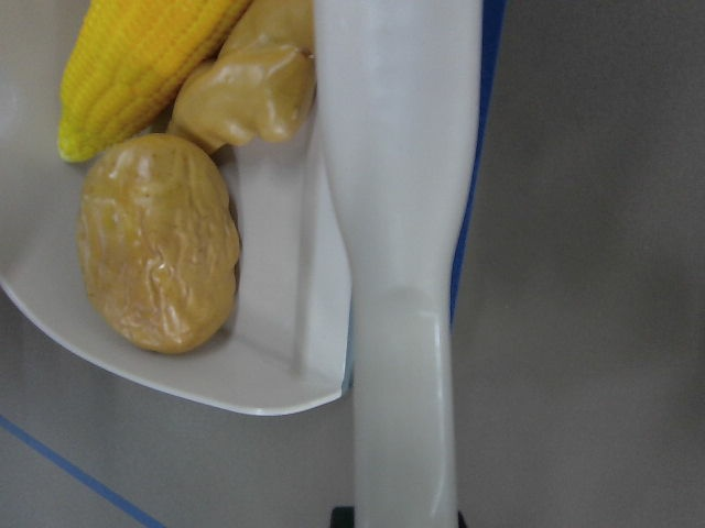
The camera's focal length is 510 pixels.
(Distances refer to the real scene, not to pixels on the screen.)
measured distance the spot at <466, 512> to the spot at <115, 69>:
0.23 m.
the spot at <458, 212> distance from the spot at <431, 251>:
0.01 m.
the spot at <356, 156> z distance from camera:
0.11 m.
depth at the spot at <115, 69>:
0.21 m.
